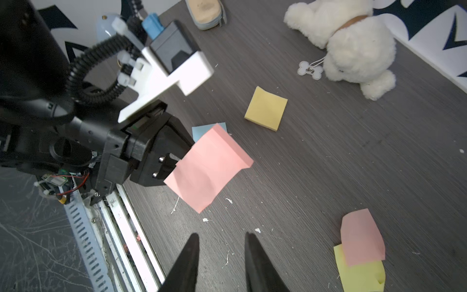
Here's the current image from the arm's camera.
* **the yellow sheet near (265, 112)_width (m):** 0.075
